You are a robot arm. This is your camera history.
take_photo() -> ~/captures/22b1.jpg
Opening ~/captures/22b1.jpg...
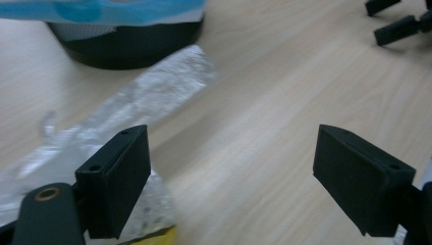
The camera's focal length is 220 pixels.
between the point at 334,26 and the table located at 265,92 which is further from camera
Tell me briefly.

The point at 334,26 lies farther out.

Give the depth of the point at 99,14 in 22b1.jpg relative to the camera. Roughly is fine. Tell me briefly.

That's 17 centimetres.

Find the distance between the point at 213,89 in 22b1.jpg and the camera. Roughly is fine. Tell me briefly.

Roughly 24 centimetres from the viewpoint.

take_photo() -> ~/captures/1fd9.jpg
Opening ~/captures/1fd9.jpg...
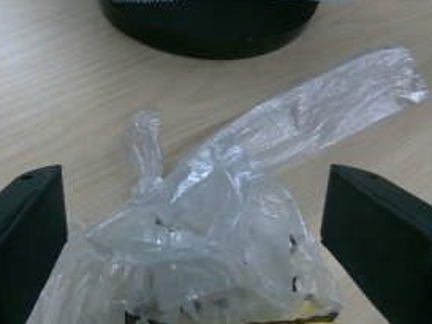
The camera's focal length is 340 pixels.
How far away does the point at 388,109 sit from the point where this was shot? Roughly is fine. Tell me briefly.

The point at 388,109 sits about 25 centimetres away.

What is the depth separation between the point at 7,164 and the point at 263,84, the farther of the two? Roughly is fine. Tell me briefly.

My estimate is 7 centimetres.

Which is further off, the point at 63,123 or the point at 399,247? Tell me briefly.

The farther one is the point at 63,123.

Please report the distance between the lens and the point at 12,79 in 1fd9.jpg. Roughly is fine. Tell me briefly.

Approximately 21 centimetres.

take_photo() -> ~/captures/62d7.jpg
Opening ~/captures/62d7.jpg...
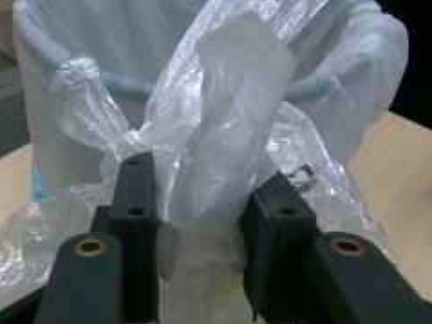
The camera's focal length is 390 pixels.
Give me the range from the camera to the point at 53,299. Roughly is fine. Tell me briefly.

Close to 6 centimetres.

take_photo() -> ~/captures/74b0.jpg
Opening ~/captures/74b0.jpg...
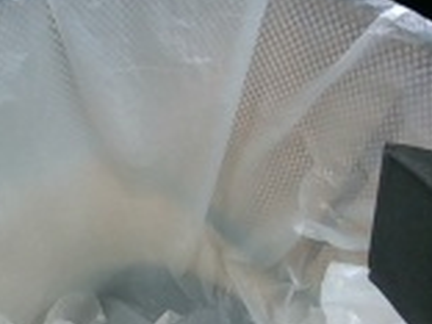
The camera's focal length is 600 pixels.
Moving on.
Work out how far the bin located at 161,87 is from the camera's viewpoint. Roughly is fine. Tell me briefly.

29 centimetres or so.

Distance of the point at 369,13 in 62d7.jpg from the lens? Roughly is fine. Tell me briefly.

The camera is 25 centimetres from the point at 369,13 in 62d7.jpg.

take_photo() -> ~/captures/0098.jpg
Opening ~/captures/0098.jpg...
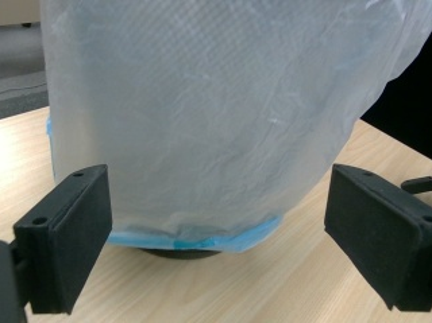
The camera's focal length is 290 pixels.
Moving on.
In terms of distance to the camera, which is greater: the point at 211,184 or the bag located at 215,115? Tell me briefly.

The farther one is the point at 211,184.

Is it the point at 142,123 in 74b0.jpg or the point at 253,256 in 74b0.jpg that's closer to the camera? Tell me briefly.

The point at 142,123 in 74b0.jpg sits closer.

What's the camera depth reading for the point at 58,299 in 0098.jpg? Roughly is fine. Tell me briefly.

7 centimetres, roughly.

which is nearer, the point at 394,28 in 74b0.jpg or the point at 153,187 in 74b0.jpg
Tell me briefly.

Pretty sure it's the point at 394,28 in 74b0.jpg.

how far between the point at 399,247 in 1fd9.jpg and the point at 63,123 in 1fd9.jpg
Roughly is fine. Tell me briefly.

I get 19 centimetres.

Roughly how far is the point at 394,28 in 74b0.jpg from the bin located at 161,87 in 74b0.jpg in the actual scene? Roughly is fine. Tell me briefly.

About 10 centimetres apart.

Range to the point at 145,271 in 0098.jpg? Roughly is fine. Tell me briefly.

Estimated at 29 centimetres.

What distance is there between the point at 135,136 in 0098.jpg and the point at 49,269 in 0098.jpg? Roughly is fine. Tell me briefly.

About 10 centimetres apart.

